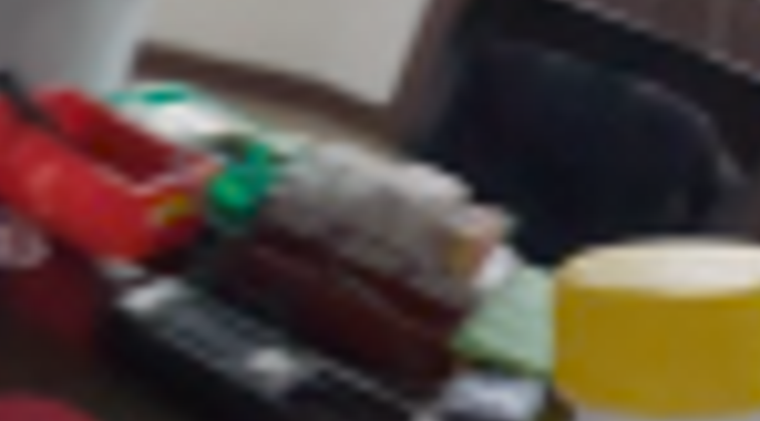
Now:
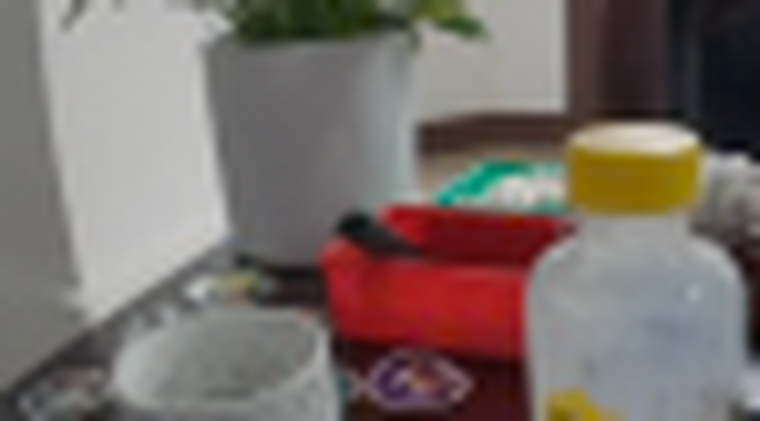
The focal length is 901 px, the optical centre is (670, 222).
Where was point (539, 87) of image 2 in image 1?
[369, 72]
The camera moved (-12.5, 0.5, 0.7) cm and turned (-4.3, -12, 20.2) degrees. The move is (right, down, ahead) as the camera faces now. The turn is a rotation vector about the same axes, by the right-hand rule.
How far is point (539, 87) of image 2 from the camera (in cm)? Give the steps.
Match in image 1: (369, 72)
Lens distortion: too large to triangulate
Estimated depth ≈ 353.7 cm
